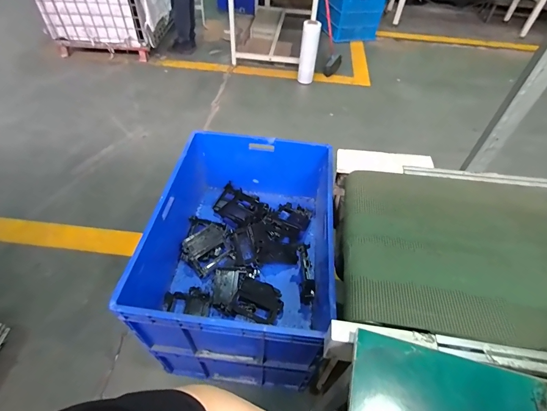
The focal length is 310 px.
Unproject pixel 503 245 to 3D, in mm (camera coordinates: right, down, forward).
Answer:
(587, 103, 785)

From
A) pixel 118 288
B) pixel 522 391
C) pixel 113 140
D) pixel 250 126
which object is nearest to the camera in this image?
pixel 522 391

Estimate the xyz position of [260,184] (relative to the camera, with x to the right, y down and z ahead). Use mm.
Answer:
(-61, -103, 1469)

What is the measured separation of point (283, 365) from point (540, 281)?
76.2 centimetres

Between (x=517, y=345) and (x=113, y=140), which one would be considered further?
(x=113, y=140)

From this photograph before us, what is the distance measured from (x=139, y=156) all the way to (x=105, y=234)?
23.84 inches

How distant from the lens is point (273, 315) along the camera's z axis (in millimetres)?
1115

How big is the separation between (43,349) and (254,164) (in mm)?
1265

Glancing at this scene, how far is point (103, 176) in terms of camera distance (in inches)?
76.39

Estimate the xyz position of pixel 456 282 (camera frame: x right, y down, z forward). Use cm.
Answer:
(42.8, 17.9, 71.8)

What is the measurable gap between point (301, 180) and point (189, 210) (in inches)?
20.56

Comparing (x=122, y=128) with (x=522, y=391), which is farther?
(x=122, y=128)

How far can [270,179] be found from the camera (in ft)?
4.78

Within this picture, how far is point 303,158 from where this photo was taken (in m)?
1.34

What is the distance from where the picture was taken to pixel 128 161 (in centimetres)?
202.8

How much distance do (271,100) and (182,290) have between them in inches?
76.94

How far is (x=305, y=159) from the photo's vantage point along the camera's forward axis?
133.5 cm

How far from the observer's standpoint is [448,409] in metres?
0.54

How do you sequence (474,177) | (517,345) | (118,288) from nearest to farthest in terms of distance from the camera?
(517,345) → (118,288) → (474,177)

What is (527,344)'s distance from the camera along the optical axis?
24.68 inches

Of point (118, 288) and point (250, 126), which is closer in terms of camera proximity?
point (118, 288)

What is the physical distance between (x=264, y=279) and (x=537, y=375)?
2.765ft

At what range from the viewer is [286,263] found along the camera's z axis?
4.183ft
